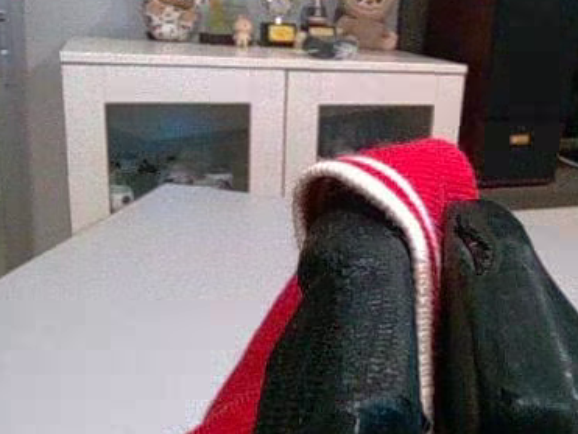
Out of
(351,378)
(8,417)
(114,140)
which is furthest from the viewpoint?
(114,140)

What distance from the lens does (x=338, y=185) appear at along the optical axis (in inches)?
3.39

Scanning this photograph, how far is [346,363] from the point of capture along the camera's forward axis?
0.060 m

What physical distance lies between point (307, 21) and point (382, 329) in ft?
4.964

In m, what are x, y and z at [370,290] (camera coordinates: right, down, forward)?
(0.009, 0.008, 0.068)

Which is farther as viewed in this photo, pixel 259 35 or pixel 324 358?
pixel 259 35

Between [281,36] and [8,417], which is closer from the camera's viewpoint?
[8,417]

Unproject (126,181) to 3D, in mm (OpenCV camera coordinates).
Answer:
(-315, -72, 1277)

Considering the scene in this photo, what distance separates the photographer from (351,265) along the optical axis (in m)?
0.071

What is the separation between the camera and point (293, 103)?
3.935ft

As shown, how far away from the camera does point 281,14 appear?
4.811 ft

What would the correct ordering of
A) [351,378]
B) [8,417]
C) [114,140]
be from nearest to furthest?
[351,378], [8,417], [114,140]

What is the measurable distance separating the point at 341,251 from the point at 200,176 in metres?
1.219

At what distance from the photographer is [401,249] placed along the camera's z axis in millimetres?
75

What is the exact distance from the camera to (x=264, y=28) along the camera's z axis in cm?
144.7

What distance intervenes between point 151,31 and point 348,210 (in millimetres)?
1421

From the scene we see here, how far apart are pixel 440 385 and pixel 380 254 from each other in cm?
1.7

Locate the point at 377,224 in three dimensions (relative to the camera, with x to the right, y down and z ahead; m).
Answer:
(0.011, 0.001, 0.079)

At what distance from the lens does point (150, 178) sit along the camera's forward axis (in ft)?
4.260

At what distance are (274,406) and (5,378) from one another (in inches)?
20.59

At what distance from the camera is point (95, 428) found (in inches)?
18.34

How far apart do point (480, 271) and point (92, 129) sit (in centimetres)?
112.4

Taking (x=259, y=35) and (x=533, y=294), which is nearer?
(x=533, y=294)
